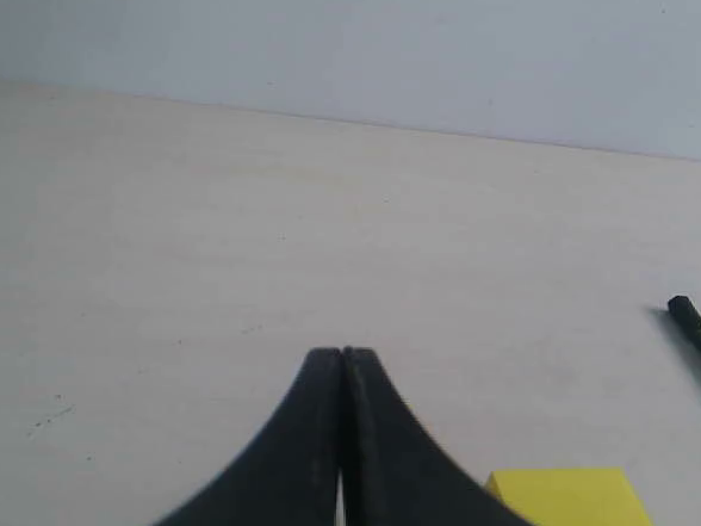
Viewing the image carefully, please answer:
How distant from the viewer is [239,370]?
0.352m

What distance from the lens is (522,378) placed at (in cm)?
37.7

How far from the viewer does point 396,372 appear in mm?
367

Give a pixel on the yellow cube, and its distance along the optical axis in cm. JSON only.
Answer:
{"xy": [576, 506], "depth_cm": 24.2}

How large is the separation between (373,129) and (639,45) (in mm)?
280

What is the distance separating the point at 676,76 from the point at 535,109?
0.468 feet

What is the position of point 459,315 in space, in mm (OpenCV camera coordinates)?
(77, 37, 419)

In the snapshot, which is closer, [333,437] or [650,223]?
[333,437]

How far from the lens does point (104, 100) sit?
2.069 feet

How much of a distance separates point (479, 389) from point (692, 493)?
119 millimetres

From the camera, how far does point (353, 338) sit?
38.6 cm

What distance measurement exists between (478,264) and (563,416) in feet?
0.487

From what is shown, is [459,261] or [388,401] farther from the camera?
[459,261]

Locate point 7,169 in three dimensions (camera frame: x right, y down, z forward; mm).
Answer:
(-292, -79, 497)

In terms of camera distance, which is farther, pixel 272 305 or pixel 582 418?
pixel 272 305

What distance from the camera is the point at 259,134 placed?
61.2 centimetres

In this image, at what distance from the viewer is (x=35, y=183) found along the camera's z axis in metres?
0.486

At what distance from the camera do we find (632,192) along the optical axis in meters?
0.604
